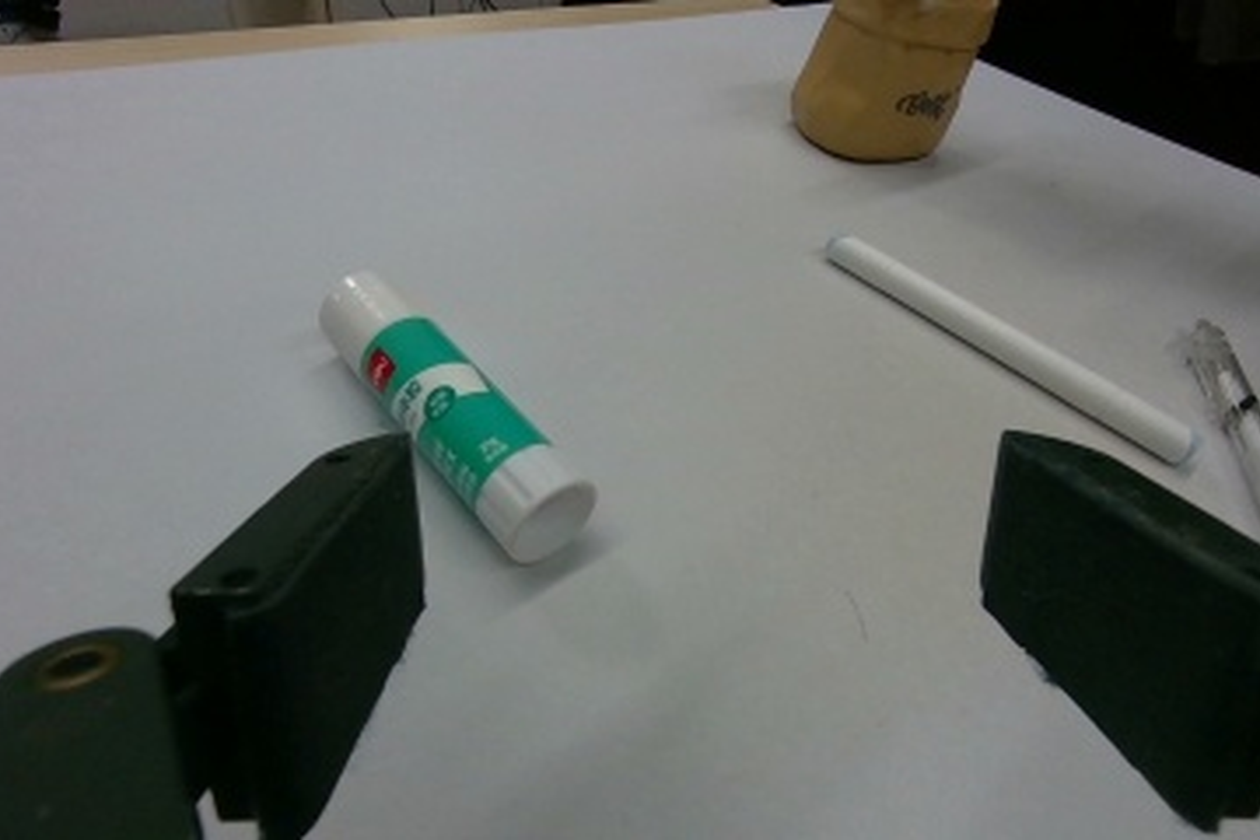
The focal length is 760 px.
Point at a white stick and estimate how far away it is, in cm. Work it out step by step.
Location: (995, 341)
Endpoints: (835, 241), (1193, 453)
Apparent size = sqrt((1193 - 835)^2 + (453 - 241)^2) = 416 px
Physical size: about 14.3 cm
Depth = focal length * physical size / apparent size = 760 * 14.3 / 416 = 26.1 cm
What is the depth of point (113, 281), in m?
0.234
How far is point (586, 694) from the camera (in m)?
0.159
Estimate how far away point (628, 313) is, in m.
0.263
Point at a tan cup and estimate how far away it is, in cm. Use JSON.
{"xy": [876, 89], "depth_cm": 36.7}
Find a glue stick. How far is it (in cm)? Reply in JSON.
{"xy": [481, 446], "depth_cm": 17.8}
